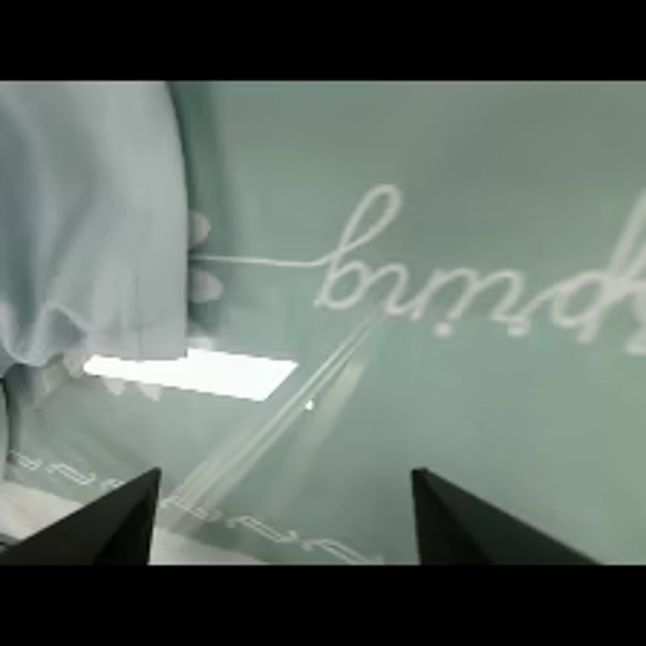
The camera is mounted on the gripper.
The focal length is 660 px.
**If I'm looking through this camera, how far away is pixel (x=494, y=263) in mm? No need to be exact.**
184 millimeters

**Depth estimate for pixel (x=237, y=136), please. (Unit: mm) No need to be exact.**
203 millimeters

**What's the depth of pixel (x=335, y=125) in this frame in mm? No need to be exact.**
186 millimeters

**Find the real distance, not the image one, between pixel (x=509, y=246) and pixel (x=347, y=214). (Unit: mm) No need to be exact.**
48 millimeters

